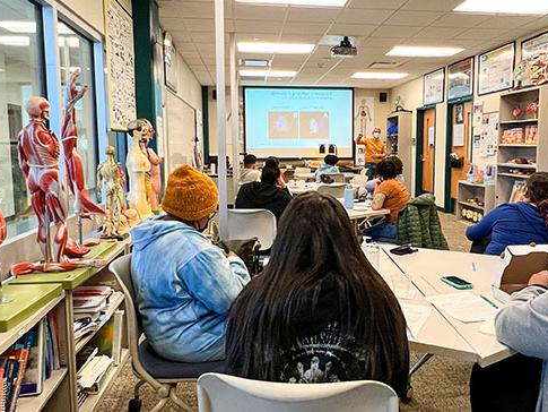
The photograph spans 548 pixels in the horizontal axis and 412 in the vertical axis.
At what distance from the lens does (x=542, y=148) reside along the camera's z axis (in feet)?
18.2

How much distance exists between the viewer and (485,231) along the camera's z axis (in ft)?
9.48

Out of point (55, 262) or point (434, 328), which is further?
point (55, 262)

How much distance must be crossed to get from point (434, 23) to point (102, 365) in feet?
16.1

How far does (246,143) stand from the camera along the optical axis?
11.4m

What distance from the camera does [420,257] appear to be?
2.53 m

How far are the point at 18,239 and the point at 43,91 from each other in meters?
1.06

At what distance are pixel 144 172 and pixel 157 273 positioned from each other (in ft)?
5.12

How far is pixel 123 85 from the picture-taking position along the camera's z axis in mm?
4265

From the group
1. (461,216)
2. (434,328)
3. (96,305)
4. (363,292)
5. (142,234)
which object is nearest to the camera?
(363,292)

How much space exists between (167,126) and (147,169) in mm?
2737

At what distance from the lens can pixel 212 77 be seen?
34.1 ft

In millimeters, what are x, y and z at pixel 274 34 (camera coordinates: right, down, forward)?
(11, -2103, 6236)

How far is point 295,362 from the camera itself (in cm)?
119

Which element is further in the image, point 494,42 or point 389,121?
point 389,121

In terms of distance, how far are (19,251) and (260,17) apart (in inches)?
157

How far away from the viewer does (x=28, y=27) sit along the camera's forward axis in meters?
2.87

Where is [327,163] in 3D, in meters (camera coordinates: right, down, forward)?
(0.82, -0.64, 7.65)

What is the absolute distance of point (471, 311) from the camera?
1.72 meters

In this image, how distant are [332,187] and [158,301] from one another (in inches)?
146

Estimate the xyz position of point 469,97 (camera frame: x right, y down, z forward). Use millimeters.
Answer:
(3013, -1658, 7605)

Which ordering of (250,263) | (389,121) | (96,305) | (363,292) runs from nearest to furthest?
(363,292)
(96,305)
(250,263)
(389,121)

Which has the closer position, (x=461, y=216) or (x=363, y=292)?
(x=363, y=292)
